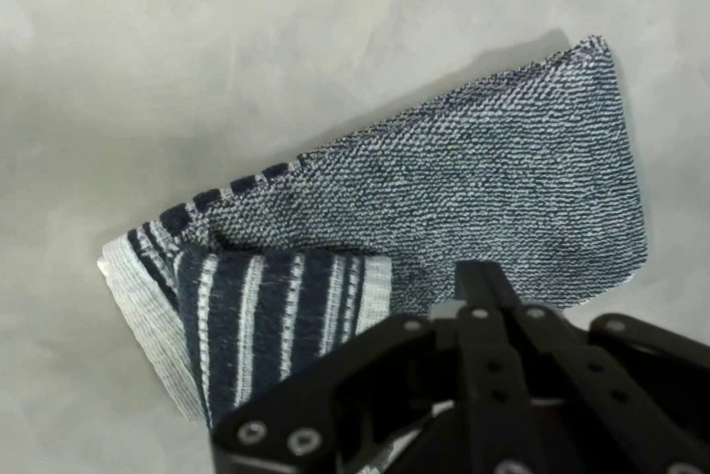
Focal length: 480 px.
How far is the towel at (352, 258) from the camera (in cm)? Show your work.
Actual span ≈ 31.8 cm
Opposite edges: (138, 340), (630, 152)
Span in the image = √((630 − 138)² + (340 − 152)²) = 527 px
Distance = focal length × actual span ÷ span in the image = 480 × 31.8 ÷ 527 = 29.0 cm
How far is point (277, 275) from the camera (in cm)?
24.7
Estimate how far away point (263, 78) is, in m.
0.254
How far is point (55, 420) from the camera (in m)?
0.291
